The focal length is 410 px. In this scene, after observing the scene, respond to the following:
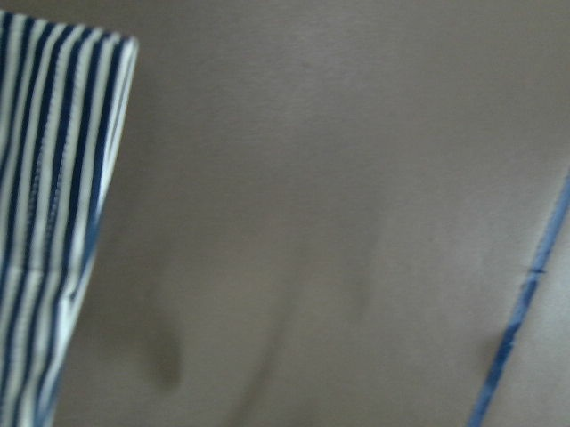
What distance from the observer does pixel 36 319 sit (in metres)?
0.150

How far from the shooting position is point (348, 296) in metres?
0.198

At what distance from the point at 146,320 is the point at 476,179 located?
17.9 centimetres

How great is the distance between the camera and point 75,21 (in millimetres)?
148

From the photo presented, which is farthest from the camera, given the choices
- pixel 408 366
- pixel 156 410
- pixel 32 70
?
pixel 408 366

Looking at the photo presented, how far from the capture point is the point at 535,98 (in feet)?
0.772

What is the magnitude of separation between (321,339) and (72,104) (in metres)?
0.144

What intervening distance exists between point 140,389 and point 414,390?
138 mm

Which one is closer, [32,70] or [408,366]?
[32,70]

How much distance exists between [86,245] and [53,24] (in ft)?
0.263

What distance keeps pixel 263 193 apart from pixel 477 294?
137 mm

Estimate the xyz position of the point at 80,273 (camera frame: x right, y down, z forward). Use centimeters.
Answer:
(-7.7, 2.3, 15.4)

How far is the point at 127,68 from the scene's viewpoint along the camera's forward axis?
0.510ft

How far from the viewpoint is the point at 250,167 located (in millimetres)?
177

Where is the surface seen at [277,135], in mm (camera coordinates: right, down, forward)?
(-4, -34, 180)

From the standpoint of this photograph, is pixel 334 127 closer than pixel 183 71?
No

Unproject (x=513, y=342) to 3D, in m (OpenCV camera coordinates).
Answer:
(0.133, 0.077, 0.241)

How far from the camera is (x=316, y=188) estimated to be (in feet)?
0.619

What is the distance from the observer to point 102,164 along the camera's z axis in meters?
0.155

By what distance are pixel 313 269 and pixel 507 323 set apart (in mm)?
130

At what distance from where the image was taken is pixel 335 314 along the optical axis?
0.196 m

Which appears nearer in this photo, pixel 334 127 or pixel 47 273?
pixel 47 273

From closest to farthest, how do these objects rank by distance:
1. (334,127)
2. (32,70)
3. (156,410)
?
(32,70) → (156,410) → (334,127)
